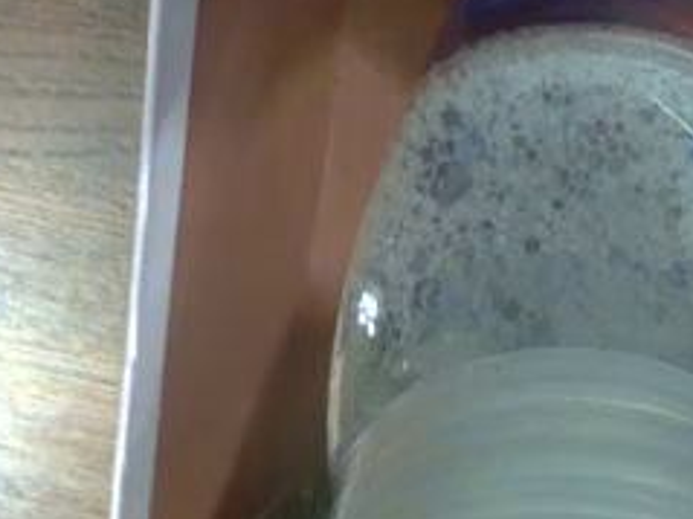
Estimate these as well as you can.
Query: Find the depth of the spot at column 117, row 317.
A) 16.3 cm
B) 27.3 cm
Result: B
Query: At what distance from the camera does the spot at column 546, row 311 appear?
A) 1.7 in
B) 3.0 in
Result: B
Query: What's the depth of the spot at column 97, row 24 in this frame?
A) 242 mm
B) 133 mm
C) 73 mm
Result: A
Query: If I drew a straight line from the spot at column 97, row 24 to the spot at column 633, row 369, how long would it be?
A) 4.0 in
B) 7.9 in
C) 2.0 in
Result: B
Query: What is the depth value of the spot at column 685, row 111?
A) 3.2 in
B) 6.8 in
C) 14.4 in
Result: A
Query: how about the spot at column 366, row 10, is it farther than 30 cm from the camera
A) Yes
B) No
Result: B
